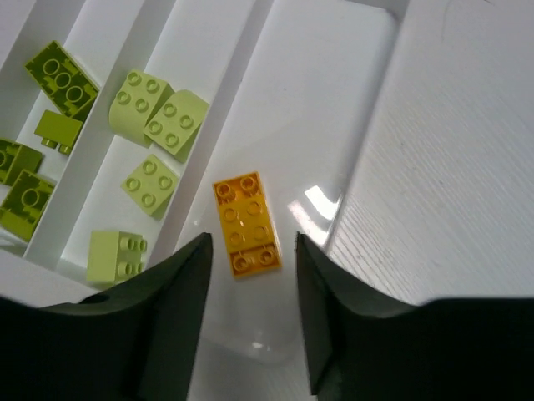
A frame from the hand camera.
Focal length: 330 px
Q1. For the lime green lego at <143, 92> to have a larger x coordinate than the orange lego at <244, 213>, which way must the x-axis increase across the image: right or left?
A1. Left

Q2. Does the lime green lego at <143, 92> sit sideways between the orange lego at <244, 213> and the image's left edge?
A2. Yes

